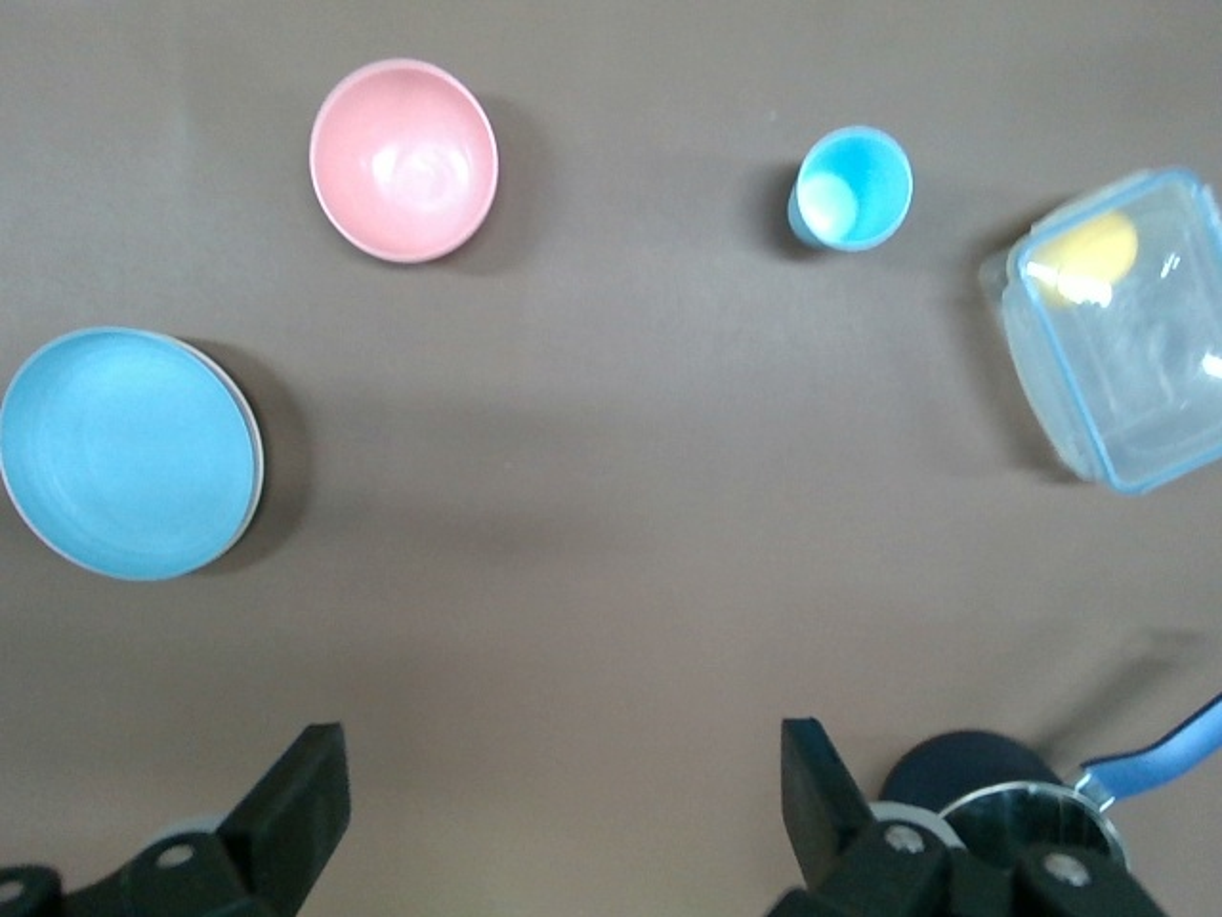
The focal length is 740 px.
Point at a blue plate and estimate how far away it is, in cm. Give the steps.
Pixel: (128, 434)
Edges: (131, 329), (131, 577)
Apparent size = 577 − 329 = 248 px
Real size ≈ 20.2 cm
Depth = focal length × real size ÷ apparent size = 740 × 20.2 ÷ 248 = 60.3 cm
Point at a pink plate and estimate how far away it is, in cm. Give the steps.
Pixel: (401, 142)
Edges: (403, 60), (403, 260)
Apparent size = 260 − 60 = 200 px
Real size ≈ 13.9 cm
Depth = focal length × real size ÷ apparent size = 740 × 13.9 ÷ 200 = 51.4 cm
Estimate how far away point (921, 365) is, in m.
0.59
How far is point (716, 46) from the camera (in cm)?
55.3
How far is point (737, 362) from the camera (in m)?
0.59
